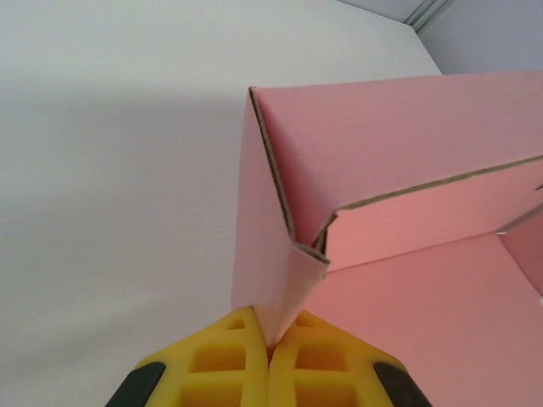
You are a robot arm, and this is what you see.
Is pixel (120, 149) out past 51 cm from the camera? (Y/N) N.
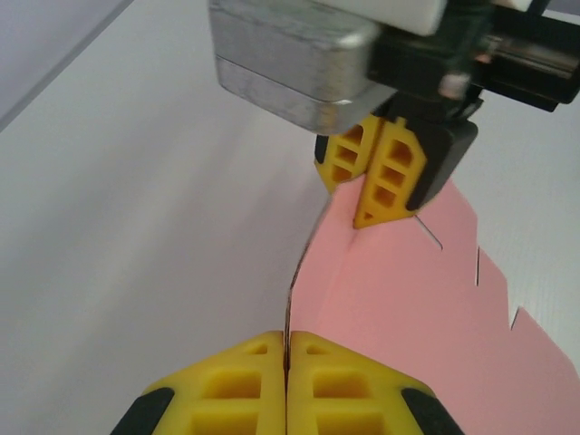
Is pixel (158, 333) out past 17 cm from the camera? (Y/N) Y.
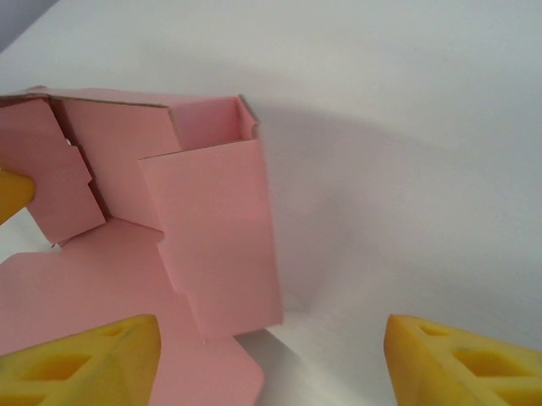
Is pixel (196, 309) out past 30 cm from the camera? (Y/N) N.
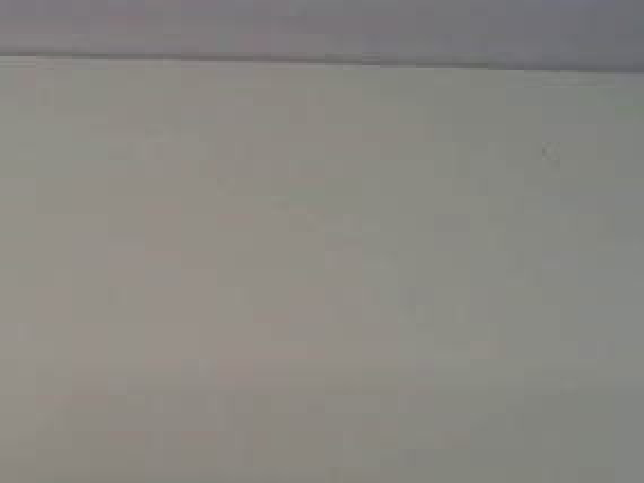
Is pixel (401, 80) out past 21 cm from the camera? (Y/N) Y.
